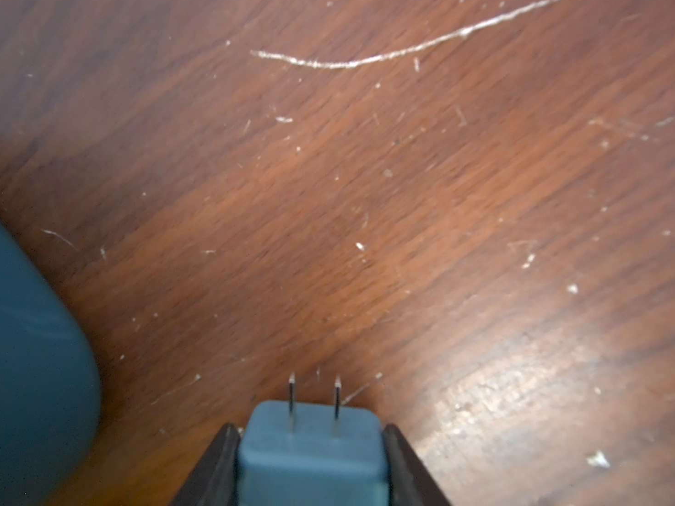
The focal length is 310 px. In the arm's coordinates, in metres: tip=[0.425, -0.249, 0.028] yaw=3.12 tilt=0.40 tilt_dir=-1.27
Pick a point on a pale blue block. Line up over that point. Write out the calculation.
Pale blue block: pixel (321, 465)
Going straight down, the gripper lands at: (305, 429)
Gap right in the image: about 0.007 m
Gap up in the image: about 0.007 m (measured in the arm's xy plane; from this camera angle, the point appears below the landing spot)
Image right, in the arm's axes = (cos(yaw), sin(yaw)) = (cos(3.12), sin(3.12)) = (-1.000, 0.022)
Image up, in the arm's axes = (-sin(yaw), cos(yaw)) = (-0.022, -1.000)
Move = gap right * image right + gap up * image up = 0.007 * (-1.000, 0.022) + 0.007 * (-0.022, -1.000) = (-0.007, -0.007) m
Goal = tip + move = (0.425, -0.249) + (-0.007, -0.007) = (0.418, -0.256) m
Length of the move = sqrt((-0.007)^2 + (-0.007)^2) = 0.010 m
Already lined up (within 0.02 m)? 0.010 < 0.02, so yes
